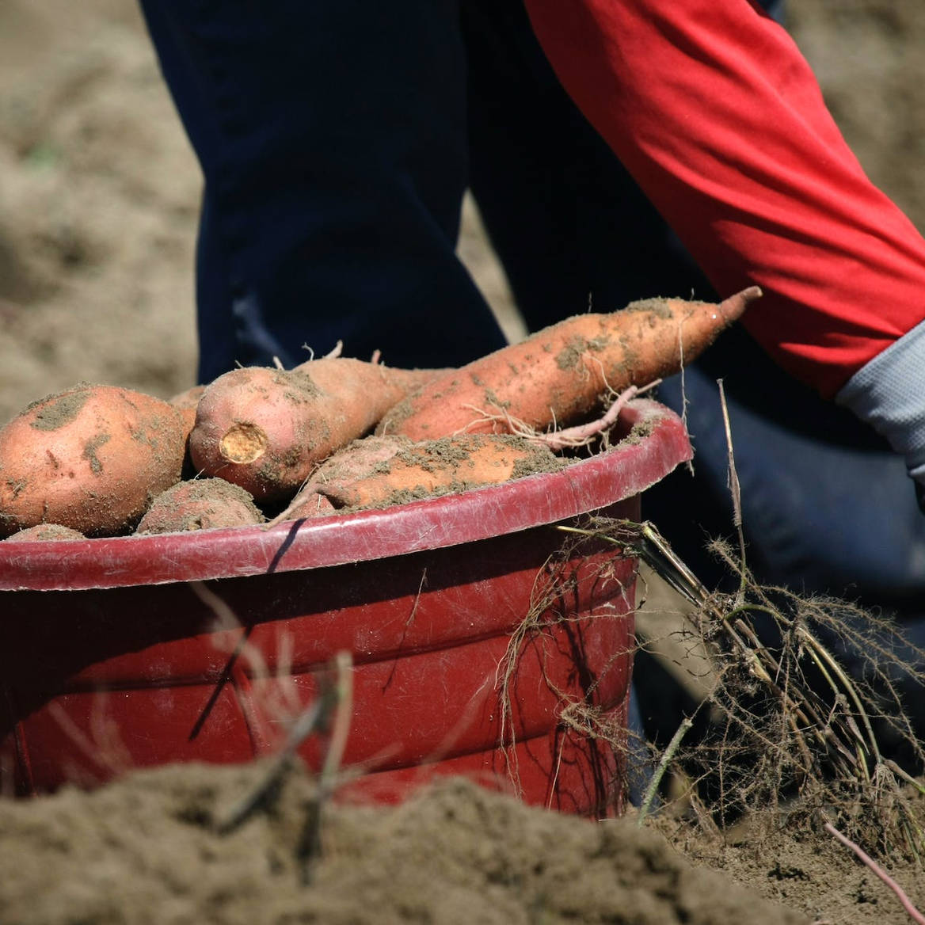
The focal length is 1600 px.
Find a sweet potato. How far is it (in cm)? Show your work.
Pixel: (565, 370)
Edge pixels: (379, 431), (759, 294)
Apparent size = sqrt((759 - 379)^2 + (431 - 294)^2) = 404 px
Physical size ≈ 22.1 cm
Distance = focal length * physical size / apparent size = 1600 * 22.1 / 404 = 87.5 cm
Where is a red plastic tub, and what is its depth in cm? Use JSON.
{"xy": [268, 638], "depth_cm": 71.9}
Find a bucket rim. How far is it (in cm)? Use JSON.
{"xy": [237, 544], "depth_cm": 69.7}
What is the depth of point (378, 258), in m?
1.017
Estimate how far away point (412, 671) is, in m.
0.744
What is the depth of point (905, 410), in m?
0.822
